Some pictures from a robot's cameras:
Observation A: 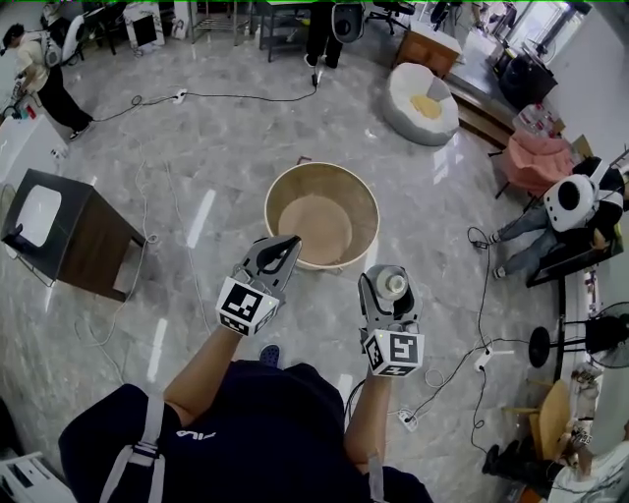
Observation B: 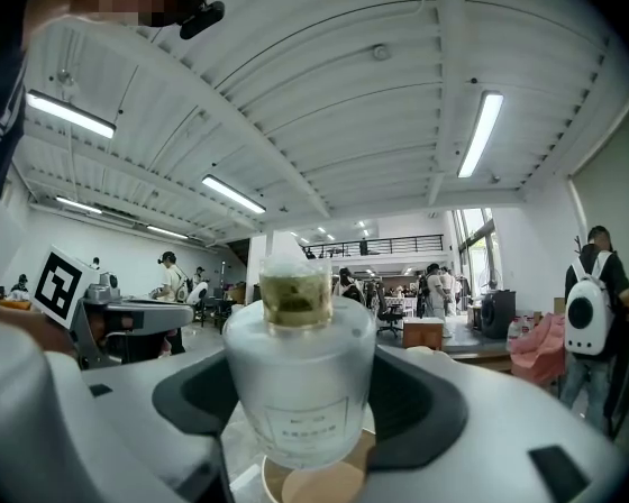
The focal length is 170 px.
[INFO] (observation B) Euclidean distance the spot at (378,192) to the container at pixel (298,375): 3.27 m.
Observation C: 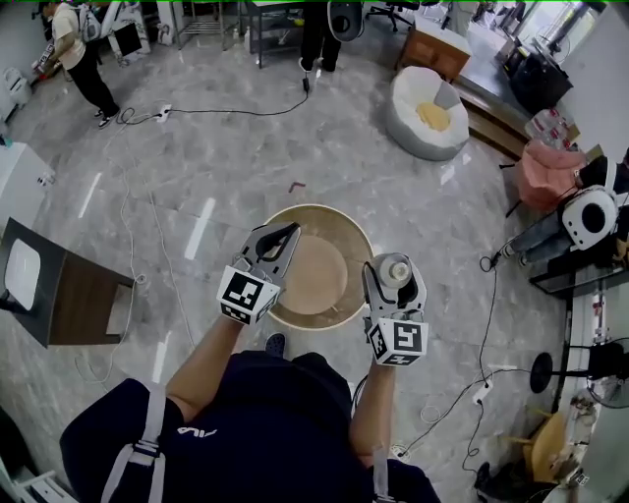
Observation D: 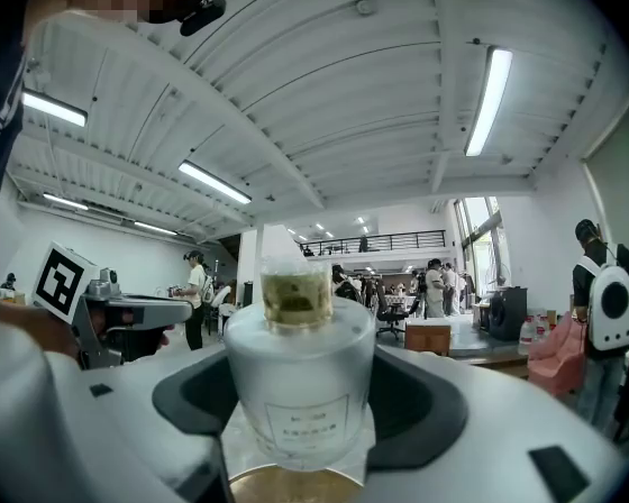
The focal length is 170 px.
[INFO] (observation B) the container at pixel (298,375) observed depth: 0.06 m.
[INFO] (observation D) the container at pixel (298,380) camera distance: 0.06 m.
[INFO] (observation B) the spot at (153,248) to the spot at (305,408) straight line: 6.31 m.
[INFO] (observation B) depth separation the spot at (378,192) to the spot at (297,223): 0.97 m.
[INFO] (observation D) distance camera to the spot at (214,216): 3.91 m.
